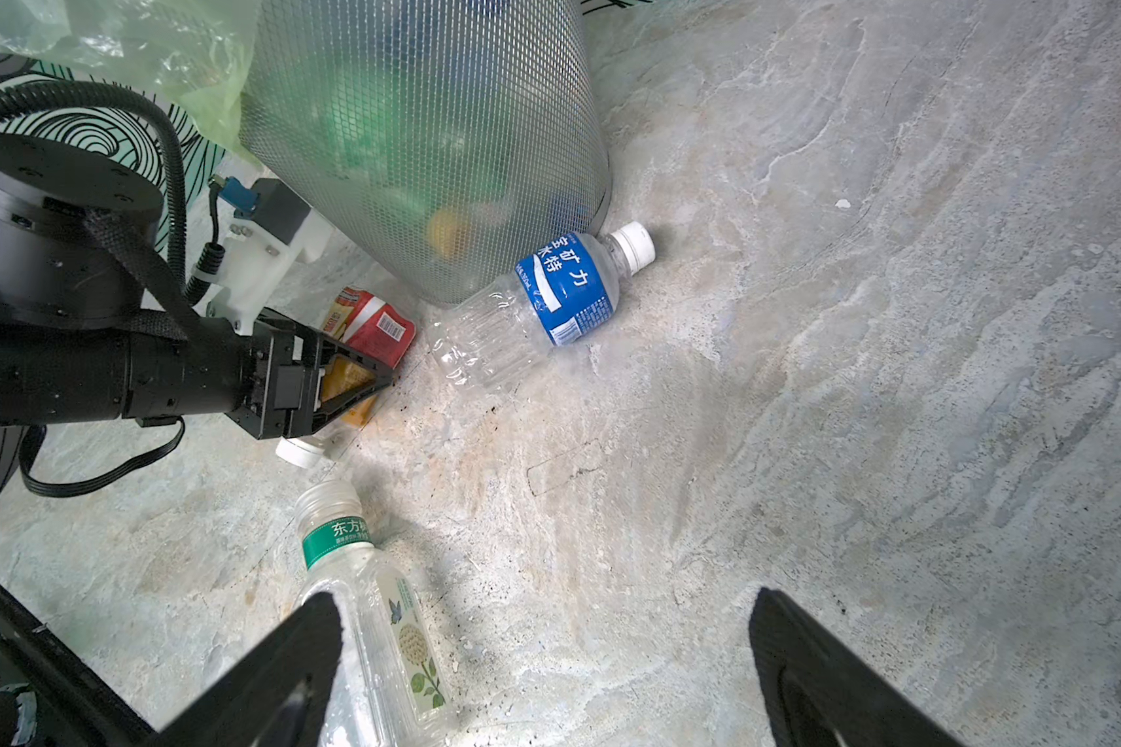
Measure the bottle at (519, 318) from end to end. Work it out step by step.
True span ~ 18.2 cm
Opposite edges: (444, 368), (649, 234)
Span in the image = sqrt((649 - 444)**2 + (368 - 234)**2) = 245 px
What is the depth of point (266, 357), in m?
0.266
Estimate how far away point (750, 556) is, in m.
0.239
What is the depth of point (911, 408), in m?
0.241
